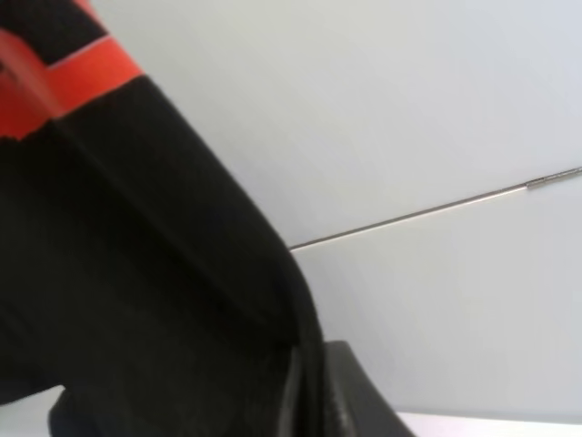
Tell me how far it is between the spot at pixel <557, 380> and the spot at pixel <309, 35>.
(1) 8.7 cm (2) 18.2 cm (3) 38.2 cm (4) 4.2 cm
3
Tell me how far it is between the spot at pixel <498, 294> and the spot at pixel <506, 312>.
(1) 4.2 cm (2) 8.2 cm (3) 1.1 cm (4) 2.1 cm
4
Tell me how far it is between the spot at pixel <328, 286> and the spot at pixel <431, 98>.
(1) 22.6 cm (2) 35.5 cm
1
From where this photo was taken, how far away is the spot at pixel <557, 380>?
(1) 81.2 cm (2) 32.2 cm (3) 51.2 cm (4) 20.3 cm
3
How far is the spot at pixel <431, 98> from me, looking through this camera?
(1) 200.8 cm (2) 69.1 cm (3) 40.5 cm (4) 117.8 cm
3
